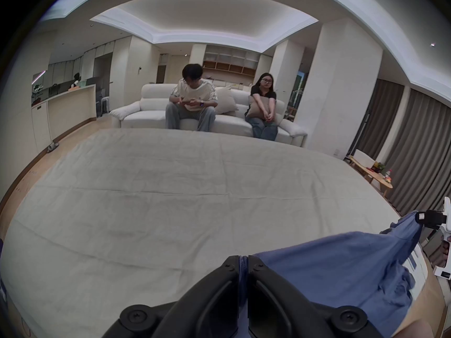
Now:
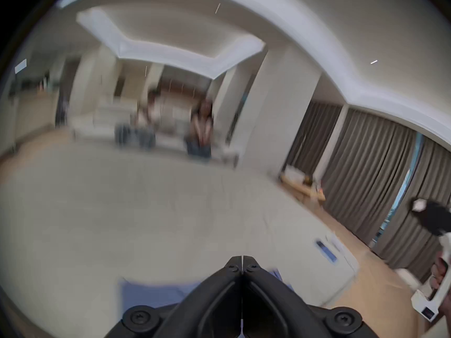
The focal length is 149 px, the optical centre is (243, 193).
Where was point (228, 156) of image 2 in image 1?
[296, 135]
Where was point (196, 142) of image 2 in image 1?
[260, 121]
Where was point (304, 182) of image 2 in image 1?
[374, 168]
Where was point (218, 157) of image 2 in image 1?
[285, 136]
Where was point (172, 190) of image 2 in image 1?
[271, 186]
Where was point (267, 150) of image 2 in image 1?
[337, 130]
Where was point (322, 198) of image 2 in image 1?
[389, 185]
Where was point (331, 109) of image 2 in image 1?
[393, 88]
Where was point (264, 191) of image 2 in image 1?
[352, 182]
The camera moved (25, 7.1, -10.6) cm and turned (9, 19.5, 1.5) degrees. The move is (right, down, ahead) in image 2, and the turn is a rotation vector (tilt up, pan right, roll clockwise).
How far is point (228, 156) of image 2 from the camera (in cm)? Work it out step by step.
In image 1: (296, 135)
Lens distortion: too large to triangulate
Depth: about 213.1 cm
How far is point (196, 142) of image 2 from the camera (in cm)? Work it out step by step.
In image 1: (260, 121)
Lens distortion: too large to triangulate
Depth: about 188.9 cm
